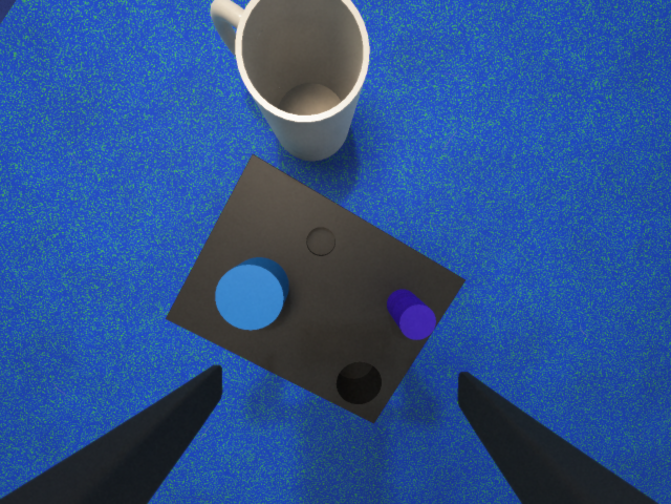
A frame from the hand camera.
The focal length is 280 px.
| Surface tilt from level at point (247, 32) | 88° |
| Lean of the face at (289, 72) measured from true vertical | 0° |
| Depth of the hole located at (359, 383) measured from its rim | 0.04 metres |
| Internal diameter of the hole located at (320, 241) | 0.02 metres |
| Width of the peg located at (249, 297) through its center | 0.05 metres |
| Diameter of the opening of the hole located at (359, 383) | 0.04 metres |
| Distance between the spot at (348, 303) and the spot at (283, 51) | 0.18 metres |
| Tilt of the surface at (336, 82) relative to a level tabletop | 90° |
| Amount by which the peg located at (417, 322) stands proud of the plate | 0.04 metres |
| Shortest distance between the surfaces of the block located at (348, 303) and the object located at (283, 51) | 0.02 metres |
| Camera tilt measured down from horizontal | 82° |
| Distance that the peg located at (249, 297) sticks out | 0.03 metres |
